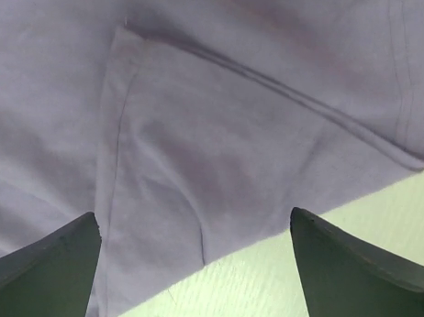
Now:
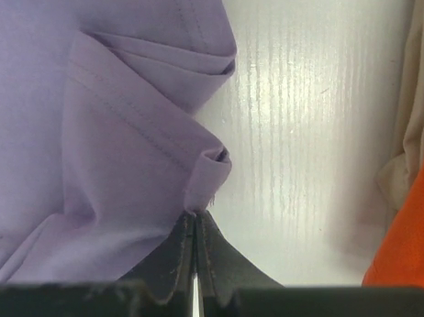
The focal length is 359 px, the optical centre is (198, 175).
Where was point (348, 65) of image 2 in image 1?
out of view
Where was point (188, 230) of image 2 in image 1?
on the gripper
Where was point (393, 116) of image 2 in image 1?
out of view
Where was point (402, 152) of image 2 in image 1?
out of view
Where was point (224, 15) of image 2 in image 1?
out of view
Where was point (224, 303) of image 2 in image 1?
on the gripper
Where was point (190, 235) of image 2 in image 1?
on the gripper
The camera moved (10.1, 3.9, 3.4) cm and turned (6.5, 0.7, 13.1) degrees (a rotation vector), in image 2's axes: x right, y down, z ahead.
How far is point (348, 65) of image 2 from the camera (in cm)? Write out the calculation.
Same point in image 1: out of view, so can't triangulate
Estimated depth ≈ 16.8 cm
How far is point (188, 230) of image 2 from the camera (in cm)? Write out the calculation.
Same point in image 1: it moves with the camera, so can't triangulate
Estimated depth ≈ 11.9 cm
